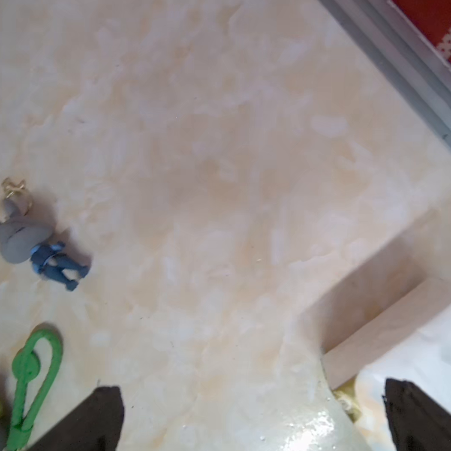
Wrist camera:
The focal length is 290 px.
If objects were handed over in order from the top of the image to the bottom, which of the green-looped keychain at (27, 362) or the small toy keychain at (22, 234) would be handed over first?
A. the small toy keychain
B. the green-looped keychain
Answer:
A
Pushing it toward the image centre, which direction does the small toy keychain at (22, 234) go: left or right?
A. left
B. right
Answer:
B
If arms enter from the left and right edges of the photo and the nearer arm always does the grasp, should the right arm take the green-looped keychain at (27, 362)?
A. no
B. yes
Answer:
A
Would panning the wrist camera slightly right bring the green-looped keychain at (27, 362) nearer the image centre?
A. no
B. yes
Answer:
A
If a hand at the photo's centre reaches for the small toy keychain at (22, 234), does it go right or left?
A. right
B. left
Answer:
B
